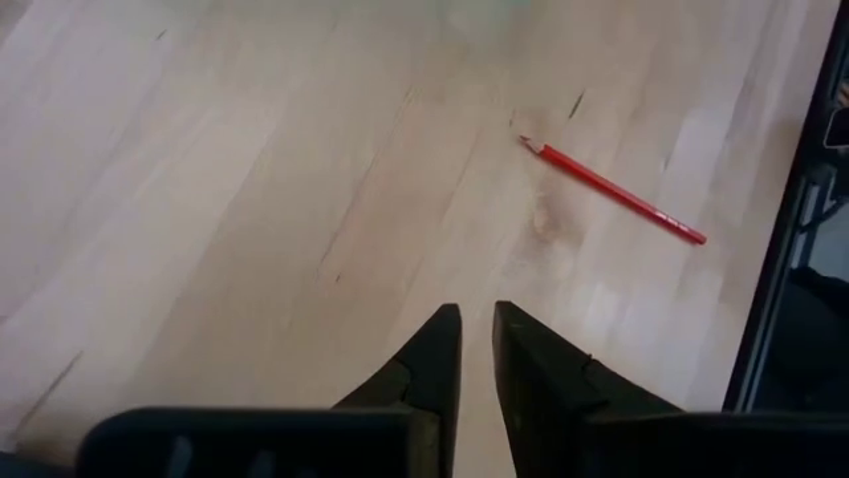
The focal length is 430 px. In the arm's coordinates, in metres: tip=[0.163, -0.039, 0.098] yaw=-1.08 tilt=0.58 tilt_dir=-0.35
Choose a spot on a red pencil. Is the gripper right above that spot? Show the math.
Red pencil: pixel (540, 148)
Going straight down, the gripper lands at: (347, 287)
Error right in the picture ≈ 0.117 m
Error up in the picture ≈ 0.081 m
Picture right, in the arm's axes = (cos(yaw), sin(yaw)) = (cos(-1.08), sin(-1.08)) = (0.471, -0.882)
Picture up, in the arm's axes = (-sin(yaw), cos(yaw)) = (0.882, 0.471)
Move = error right × picture right + error up × picture up = 0.117 × (0.471, -0.882) + 0.081 × (0.882, 0.471) = (0.127, -0.065) m
Target = tip + move = (0.163, -0.039) + (0.127, -0.065) = (0.290, -0.104) m
Length of the move = √(0.127² + (-0.065)²) = 0.143 m
Lined up (within 0.02 m)? 0.143 ≥ 0.02, so no
